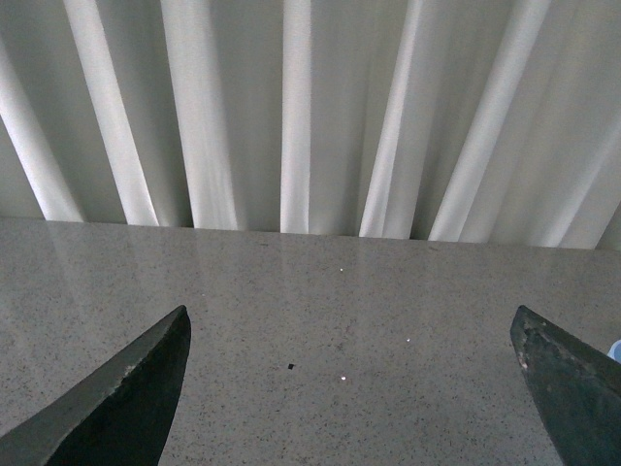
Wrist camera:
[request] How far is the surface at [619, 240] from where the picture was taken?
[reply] ~65.0 cm
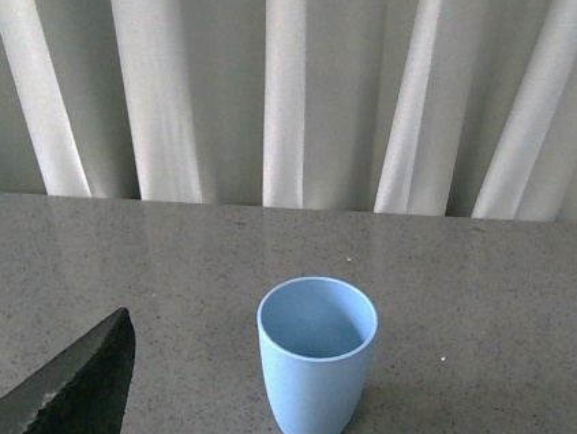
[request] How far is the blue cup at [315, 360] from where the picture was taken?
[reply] ~32.3 cm
